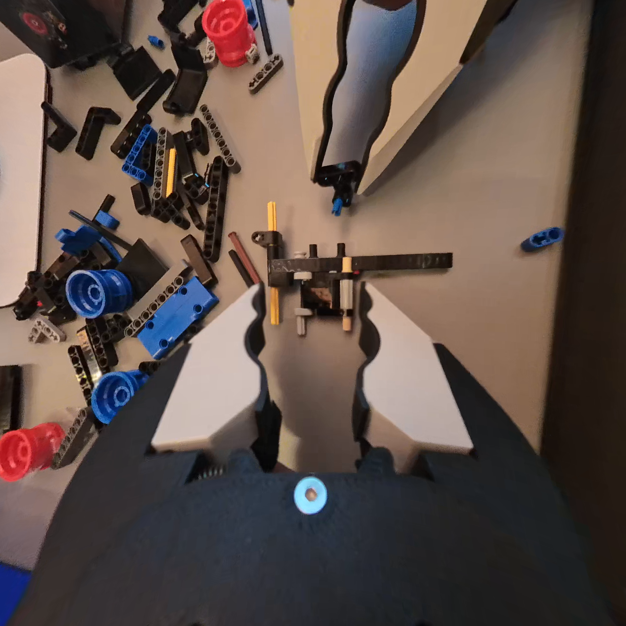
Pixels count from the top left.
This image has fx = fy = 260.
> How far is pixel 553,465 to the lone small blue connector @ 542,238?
about 110 mm
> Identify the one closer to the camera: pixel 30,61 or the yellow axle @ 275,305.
the yellow axle @ 275,305
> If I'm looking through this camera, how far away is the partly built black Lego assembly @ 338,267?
about 147 mm
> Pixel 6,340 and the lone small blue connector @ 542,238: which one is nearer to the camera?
the lone small blue connector @ 542,238
